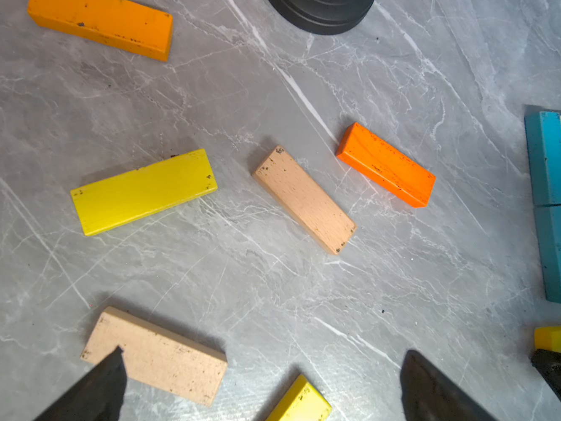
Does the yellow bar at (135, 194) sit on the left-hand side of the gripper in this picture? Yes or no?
yes
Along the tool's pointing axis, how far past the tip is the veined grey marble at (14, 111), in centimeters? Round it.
Something like 13 centimeters.
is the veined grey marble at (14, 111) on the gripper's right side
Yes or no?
no
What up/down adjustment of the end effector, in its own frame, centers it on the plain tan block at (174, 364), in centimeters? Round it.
It's 8 centimeters down in the gripper's frame.
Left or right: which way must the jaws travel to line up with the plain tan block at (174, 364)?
Left, as far as I can tell.
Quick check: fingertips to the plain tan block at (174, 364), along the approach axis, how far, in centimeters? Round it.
6 centimeters ahead.
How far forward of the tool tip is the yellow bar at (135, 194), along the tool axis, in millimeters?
110 millimeters more.
